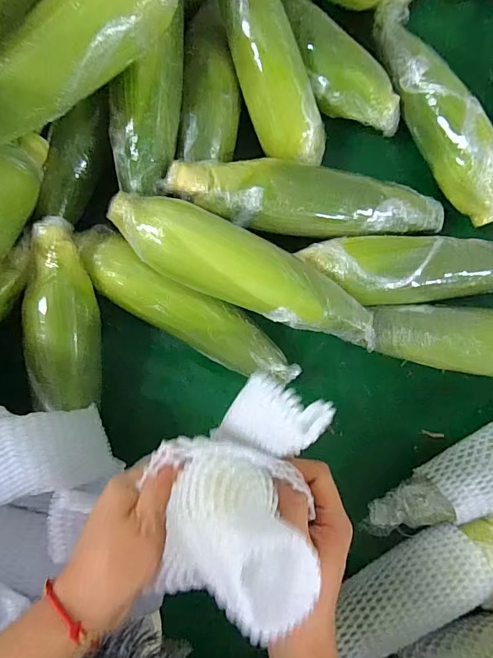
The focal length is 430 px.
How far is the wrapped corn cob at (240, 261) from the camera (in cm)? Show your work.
Edge pixels: (108, 207), (373, 333)
Real span ≈ 25.0 cm
Span in pixels = √((373 − 108)² + (333 − 207)²) = 293 px
Depth = focal length × real span ÷ span in pixels = 430 × 25.0 ÷ 293 = 36.7 cm
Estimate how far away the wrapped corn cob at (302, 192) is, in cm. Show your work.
Edge pixels: (164, 177), (442, 225)
Real span ≈ 26.2 cm
Span in pixels = √((442 − 164)² + (225 − 177)²) = 282 px
Depth = focal length × real span ÷ span in pixels = 430 × 26.2 ÷ 282 = 40.0 cm
